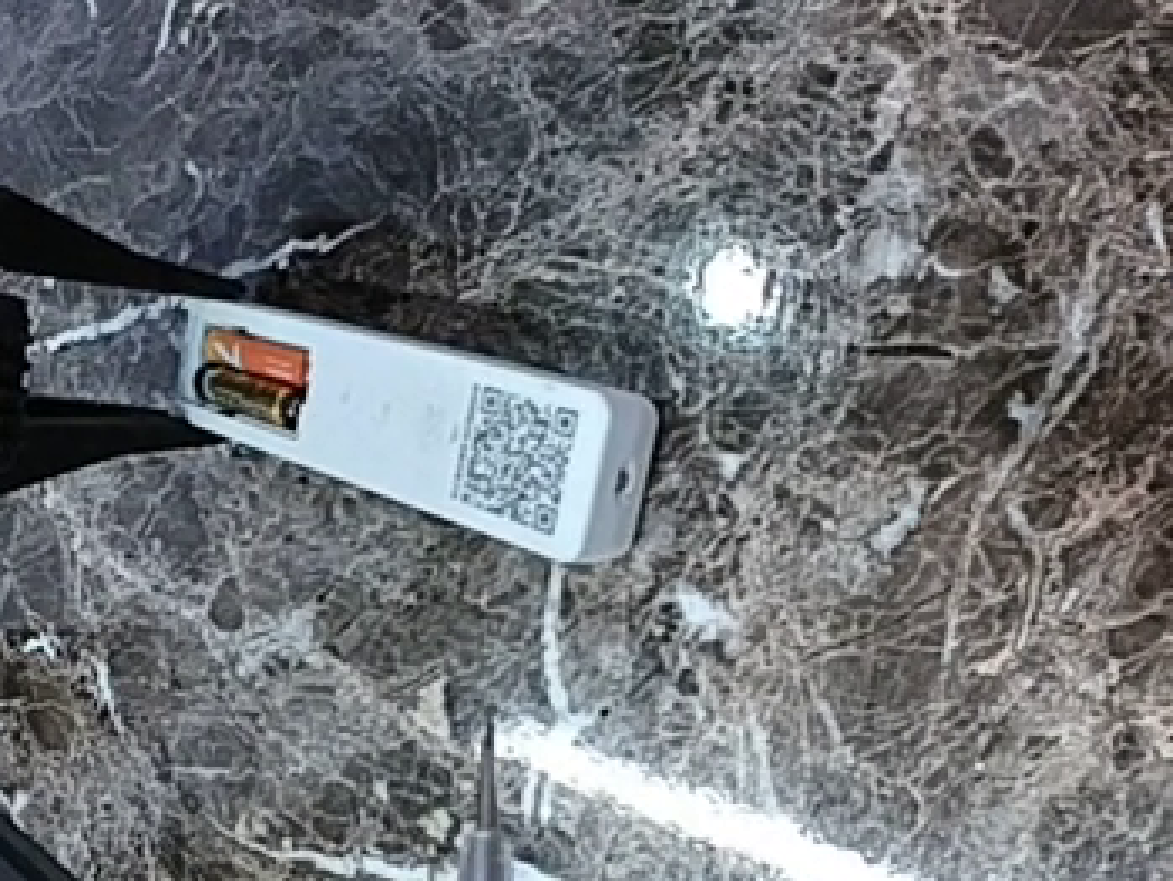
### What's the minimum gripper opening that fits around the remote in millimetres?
36 millimetres.

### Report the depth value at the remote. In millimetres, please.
254 millimetres.

